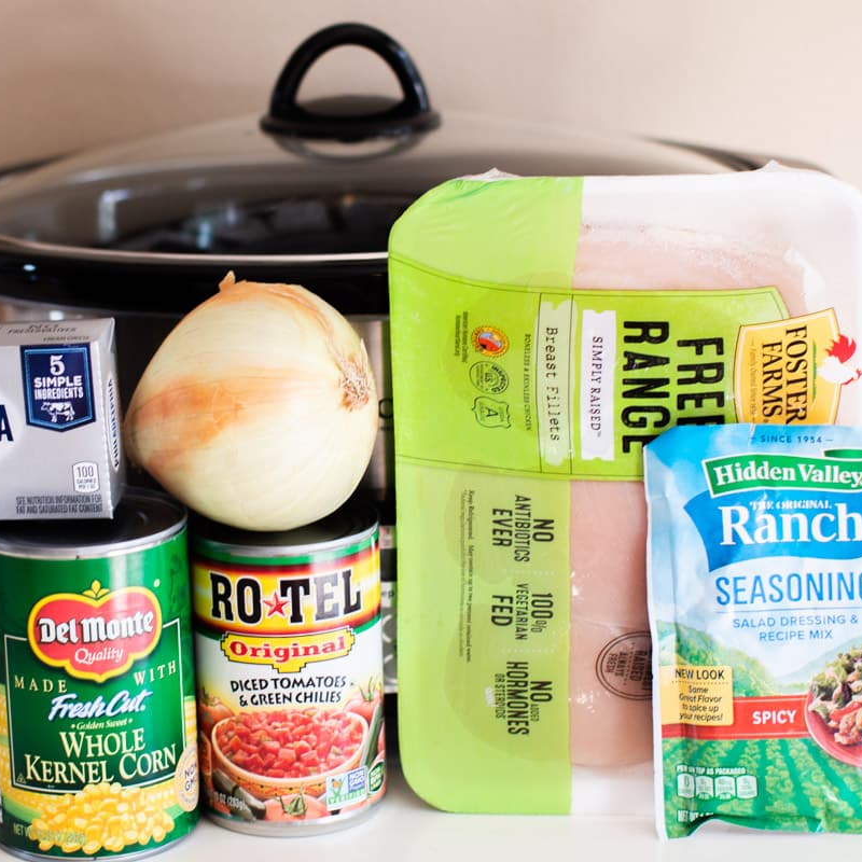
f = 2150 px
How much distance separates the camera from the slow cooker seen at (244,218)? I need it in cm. 89.1 cm
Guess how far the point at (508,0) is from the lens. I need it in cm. 104.7 cm
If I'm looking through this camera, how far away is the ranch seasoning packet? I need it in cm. 76.5 cm
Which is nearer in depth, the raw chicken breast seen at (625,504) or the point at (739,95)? the raw chicken breast seen at (625,504)
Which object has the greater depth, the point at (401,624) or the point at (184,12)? the point at (184,12)
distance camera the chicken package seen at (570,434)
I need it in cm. 77.2 cm
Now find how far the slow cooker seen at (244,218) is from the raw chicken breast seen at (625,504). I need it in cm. 21.7 cm
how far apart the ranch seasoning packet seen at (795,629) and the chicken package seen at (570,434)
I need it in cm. 10.6 cm
